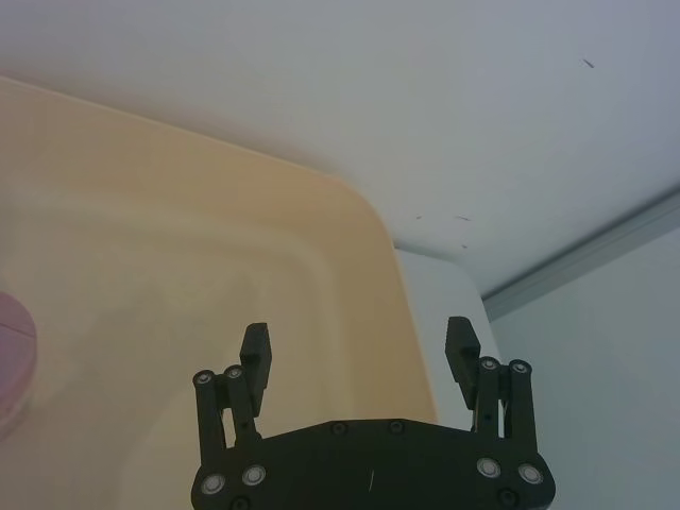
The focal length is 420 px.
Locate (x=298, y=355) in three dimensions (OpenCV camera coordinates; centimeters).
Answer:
(-3.0, 6.9, 28.6)

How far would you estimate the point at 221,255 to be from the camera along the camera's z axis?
0.945ft

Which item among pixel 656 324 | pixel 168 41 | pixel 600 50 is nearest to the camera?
pixel 168 41

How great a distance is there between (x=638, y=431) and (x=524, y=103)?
0.313m

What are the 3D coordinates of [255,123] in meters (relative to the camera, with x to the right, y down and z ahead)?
(-0.056, -0.085, 0.271)

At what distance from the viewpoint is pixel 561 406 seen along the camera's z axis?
43.5 cm

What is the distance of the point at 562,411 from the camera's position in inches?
17.02

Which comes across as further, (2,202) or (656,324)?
(656,324)

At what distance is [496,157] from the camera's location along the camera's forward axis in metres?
0.336

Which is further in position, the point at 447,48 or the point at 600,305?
the point at 600,305

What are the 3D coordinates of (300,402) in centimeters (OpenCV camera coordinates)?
(-2.7, 9.6, 27.0)

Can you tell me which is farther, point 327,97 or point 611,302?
point 611,302

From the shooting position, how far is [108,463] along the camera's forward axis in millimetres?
200

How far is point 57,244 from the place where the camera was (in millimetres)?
235

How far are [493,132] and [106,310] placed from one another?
0.285 m

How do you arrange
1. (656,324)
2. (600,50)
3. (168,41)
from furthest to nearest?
1. (656,324)
2. (600,50)
3. (168,41)

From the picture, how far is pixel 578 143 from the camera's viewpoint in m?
0.339

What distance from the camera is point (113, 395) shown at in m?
0.214

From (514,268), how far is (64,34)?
19.51 inches

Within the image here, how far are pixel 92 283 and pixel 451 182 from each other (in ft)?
0.910

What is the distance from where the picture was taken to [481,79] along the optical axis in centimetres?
26.6

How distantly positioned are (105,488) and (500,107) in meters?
0.322
